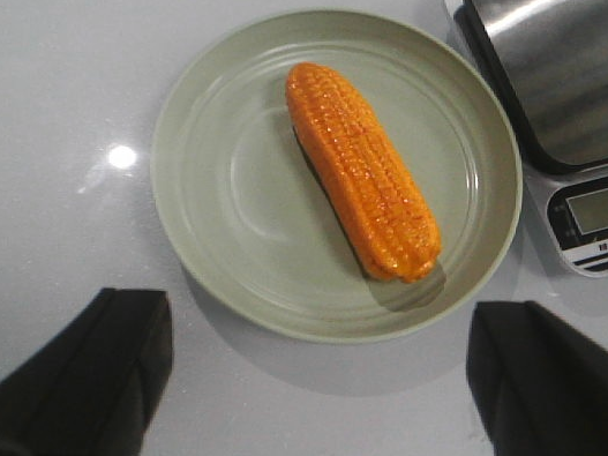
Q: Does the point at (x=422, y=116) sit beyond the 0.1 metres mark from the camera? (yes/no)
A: yes
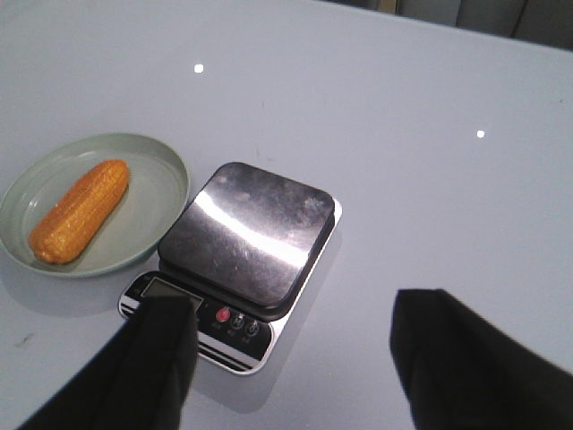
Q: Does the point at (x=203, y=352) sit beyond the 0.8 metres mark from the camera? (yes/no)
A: no
